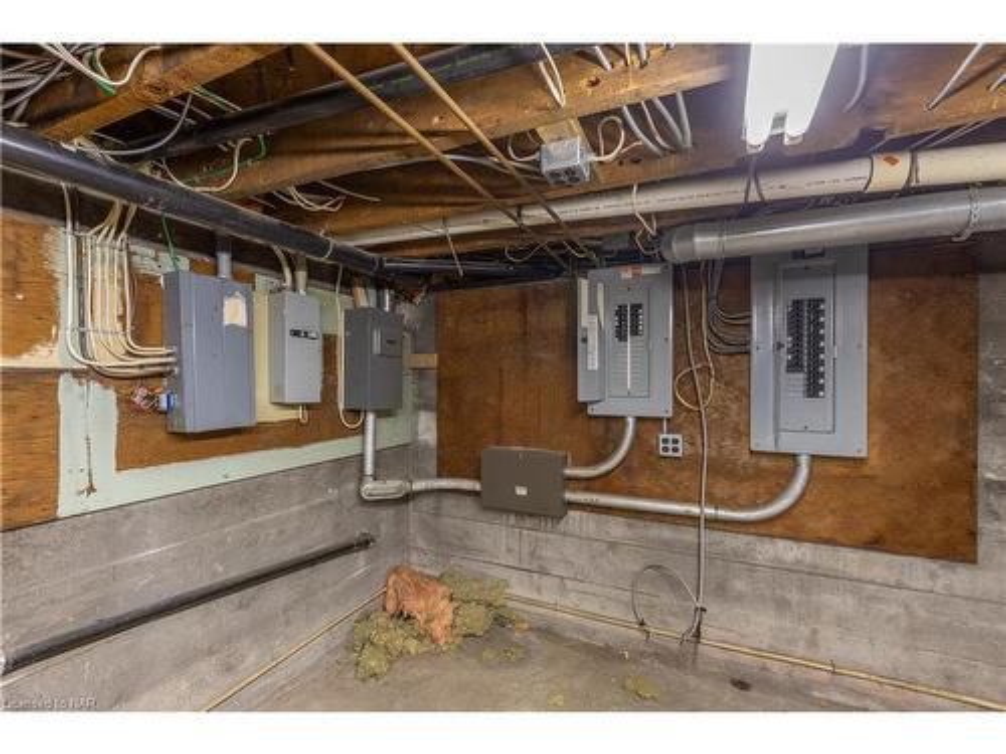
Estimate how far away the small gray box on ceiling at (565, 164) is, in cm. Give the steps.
Endpoints: (538, 160), (592, 160)
Actual size ≈ 15.2 cm
Size in the image = 592 - 538 = 54 px
Focal length ≈ 450 px
Depth = focal length · actual size / size in the image = 450 · 15.2 / 54 = 126.7 cm
